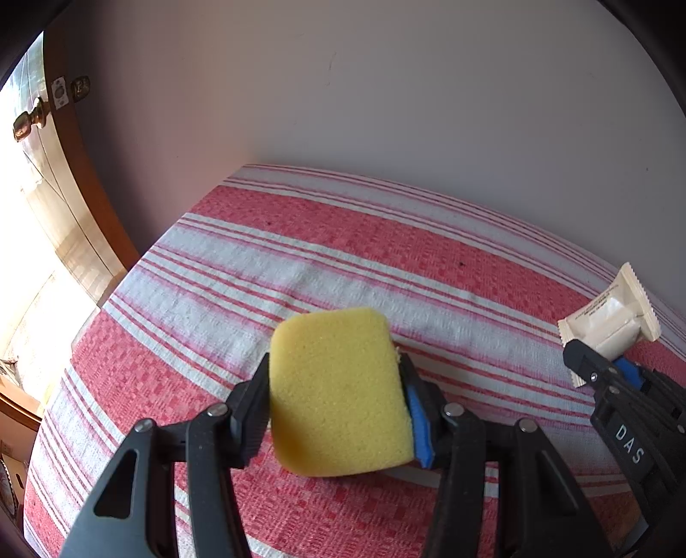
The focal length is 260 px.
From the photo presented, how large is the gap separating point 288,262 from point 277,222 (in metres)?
0.050

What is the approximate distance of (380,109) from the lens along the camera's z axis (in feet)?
0.703

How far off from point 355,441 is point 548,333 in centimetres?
16.0

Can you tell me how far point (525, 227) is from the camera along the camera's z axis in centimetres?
22.3

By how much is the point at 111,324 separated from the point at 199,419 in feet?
0.464

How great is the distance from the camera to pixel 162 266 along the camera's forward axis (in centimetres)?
17.8

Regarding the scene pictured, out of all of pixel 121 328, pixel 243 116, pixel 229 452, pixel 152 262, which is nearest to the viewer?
pixel 229 452

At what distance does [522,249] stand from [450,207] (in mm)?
83

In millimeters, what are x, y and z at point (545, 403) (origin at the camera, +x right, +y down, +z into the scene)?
(128, 67, 111)

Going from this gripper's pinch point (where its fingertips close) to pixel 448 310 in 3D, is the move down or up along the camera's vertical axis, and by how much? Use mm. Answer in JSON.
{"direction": "up", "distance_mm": 24}

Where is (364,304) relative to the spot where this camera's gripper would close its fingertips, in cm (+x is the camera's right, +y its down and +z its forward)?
(1.8, -2.8, 2.7)

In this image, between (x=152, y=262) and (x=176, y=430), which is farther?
(x=152, y=262)

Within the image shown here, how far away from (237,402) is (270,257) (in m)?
0.118

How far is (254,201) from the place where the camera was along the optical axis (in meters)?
0.232

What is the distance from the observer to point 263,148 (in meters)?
0.290

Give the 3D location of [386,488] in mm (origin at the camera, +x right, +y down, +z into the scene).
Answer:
(23, 88, 94)

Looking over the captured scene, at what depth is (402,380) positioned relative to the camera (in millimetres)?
99

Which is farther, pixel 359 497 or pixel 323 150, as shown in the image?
pixel 323 150

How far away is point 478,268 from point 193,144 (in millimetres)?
403

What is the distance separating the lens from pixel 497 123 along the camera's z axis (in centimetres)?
17.8

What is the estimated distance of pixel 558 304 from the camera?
0.159m

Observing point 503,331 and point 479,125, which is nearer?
point 503,331

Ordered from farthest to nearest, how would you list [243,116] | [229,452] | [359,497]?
[243,116] > [359,497] > [229,452]

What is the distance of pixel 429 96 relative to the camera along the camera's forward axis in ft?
0.614

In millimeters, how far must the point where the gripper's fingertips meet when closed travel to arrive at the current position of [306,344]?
31

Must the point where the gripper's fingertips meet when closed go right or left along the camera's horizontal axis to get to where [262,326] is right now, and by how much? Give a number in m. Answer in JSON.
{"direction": "left", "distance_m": 0.041}

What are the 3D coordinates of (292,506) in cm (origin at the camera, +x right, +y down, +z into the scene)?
(-1.9, 9.4, 8.7)
